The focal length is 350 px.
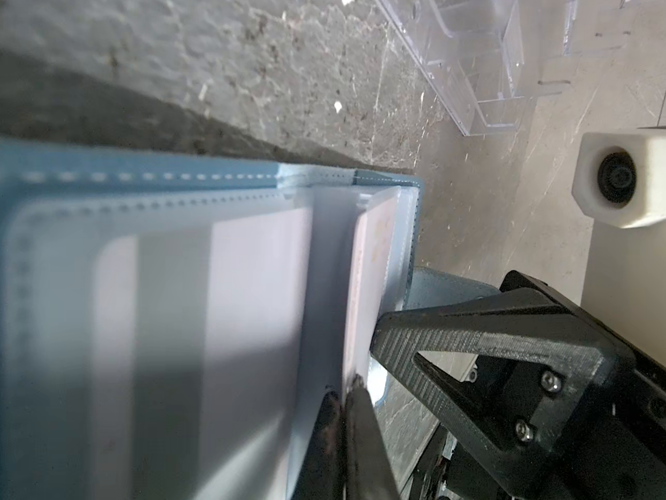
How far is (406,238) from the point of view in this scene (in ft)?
0.48

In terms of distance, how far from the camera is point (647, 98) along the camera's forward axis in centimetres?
52.5

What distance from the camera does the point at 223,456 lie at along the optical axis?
0.08 meters

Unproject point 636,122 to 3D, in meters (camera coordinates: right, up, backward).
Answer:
(0.501, 0.196, -0.536)

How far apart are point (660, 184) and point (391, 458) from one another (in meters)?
0.22

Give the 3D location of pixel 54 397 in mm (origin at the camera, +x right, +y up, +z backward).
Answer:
(-37, -18, -49)

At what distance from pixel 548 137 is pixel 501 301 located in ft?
1.96

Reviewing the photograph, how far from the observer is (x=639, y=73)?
0.53 metres

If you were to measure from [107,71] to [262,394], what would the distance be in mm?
69

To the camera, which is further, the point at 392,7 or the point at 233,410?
the point at 392,7

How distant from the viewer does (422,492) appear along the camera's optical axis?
1.059 ft

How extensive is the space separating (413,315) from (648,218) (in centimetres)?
8.5

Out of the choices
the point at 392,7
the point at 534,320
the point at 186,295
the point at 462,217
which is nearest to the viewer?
the point at 186,295

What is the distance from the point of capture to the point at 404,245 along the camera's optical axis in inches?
5.66

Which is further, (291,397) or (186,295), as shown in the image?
(291,397)

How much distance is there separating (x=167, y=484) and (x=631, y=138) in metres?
0.16

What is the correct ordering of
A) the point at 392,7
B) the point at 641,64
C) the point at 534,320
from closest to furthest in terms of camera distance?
1. the point at 392,7
2. the point at 534,320
3. the point at 641,64

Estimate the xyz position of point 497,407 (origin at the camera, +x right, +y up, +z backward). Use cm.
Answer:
(6.9, -6.1, -14.8)

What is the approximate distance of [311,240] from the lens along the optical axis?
9.0cm

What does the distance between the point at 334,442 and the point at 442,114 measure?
0.15 m

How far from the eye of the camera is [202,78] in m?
0.06

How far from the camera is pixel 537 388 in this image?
0.13 metres

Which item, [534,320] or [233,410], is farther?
[534,320]
